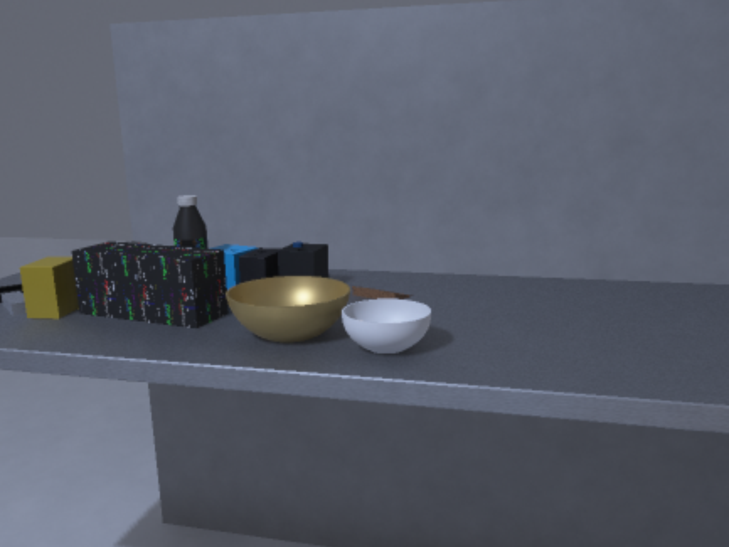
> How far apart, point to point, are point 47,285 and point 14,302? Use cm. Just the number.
8
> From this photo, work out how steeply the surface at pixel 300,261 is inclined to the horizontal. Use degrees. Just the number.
90
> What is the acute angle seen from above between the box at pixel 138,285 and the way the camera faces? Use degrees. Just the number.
67
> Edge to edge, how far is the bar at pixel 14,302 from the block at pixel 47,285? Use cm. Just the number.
1
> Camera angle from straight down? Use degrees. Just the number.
77
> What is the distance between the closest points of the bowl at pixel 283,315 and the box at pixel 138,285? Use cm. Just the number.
5
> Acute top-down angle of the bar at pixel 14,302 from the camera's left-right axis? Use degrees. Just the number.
53
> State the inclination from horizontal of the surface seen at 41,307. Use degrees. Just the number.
90
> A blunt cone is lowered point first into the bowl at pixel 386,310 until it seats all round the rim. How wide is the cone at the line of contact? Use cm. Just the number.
11
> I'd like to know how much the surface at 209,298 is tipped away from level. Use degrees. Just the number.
90
